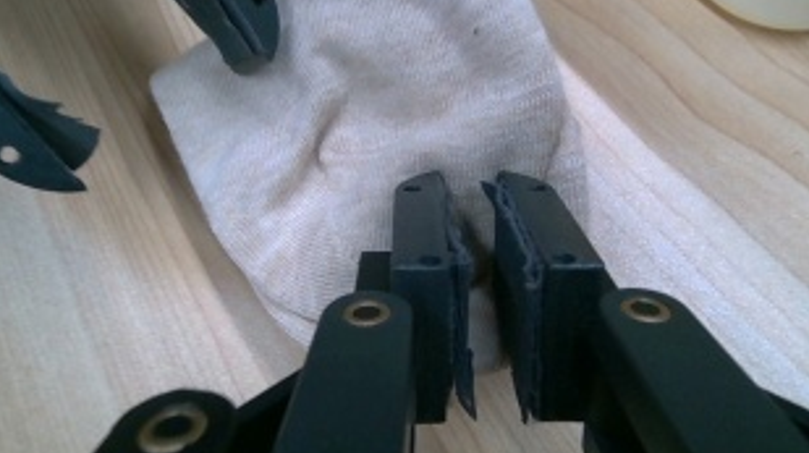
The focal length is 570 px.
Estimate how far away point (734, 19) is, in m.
0.151
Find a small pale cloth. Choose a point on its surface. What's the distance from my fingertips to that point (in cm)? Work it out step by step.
Where the fingertips would meet: pixel (465, 213), depth: about 11.2 cm
Small pale cloth: pixel (407, 87), depth: about 9.8 cm
Forward = object depth - fingertip depth = 9.8 - 11.2 = -1.4 cm
Right of the fingertips: about -1.1 cm
Down from the fingertips: about -2.2 cm
Distance = sqrt(forward^2 + right^2 + down^2) = sqrt((-1.4)^2 + (-1.1)^2 + (-2.2)^2) = 2.8 cm
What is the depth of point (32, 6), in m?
0.163
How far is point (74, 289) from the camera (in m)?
0.127
